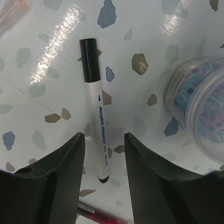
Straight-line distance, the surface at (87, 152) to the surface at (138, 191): 0.087 metres.
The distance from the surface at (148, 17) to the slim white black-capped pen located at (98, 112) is 0.079 metres.
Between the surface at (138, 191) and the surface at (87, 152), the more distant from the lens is the surface at (87, 152).
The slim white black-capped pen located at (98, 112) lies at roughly 0.148 metres from the camera.
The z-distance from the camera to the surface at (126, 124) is 0.157 metres.
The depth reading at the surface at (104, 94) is 0.149 metres.
